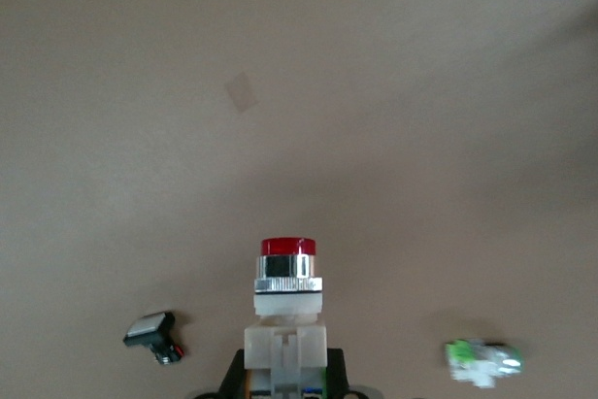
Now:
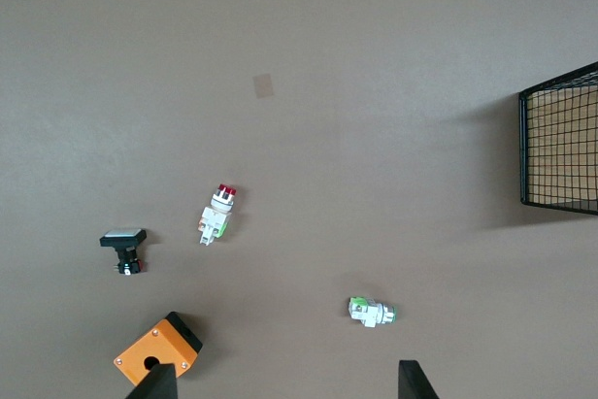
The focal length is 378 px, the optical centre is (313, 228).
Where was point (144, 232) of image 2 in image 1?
[170, 316]
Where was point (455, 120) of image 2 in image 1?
[564, 39]
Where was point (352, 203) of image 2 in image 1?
[417, 219]
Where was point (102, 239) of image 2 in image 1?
[126, 339]
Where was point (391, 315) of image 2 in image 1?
[513, 364]
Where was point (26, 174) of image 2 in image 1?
[36, 280]
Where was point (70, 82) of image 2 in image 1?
[30, 168]
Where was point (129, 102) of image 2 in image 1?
[96, 171]
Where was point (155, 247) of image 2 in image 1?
[189, 327]
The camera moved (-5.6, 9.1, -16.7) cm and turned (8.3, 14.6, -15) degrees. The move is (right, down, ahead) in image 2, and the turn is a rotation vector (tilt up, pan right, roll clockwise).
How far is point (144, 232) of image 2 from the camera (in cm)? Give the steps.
In image 1: (170, 316)
Lens distortion: small
Without the rotation = (170, 316) rotated by (-8.3, -14.6, 15) degrees = (5, 332)
Shift in x = 5 - 144 = -139 px
Pixels from centre = 5 - 313 = -308 px
Depth = (focal length · move right - pixels from centre · move ahead) / shift = (378 · (-5.6) - (-308) · (-16.7)) / (-139) = (-2116.8 - 5143.6) / (-139) = -7260.4 / (-139) = 52.2 cm
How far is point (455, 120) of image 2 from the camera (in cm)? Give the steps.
In image 1: (564, 39)
Lens distortion: small
Without the rotation = (564, 39) rotated by (-8.3, -14.6, 15) degrees = (462, 169)
Shift in y = 169 - 120 = 49 px
Pixels from centre = 169 - 228 = -59 px
Depth = (focal length · move down - pixels from centre · move ahead) / shift = (378 · 9.1 - (-59) · (-16.7)) / 49 = (3439.8 - 985.3) / 49 = 2454.5 / 49 = 50.1 cm
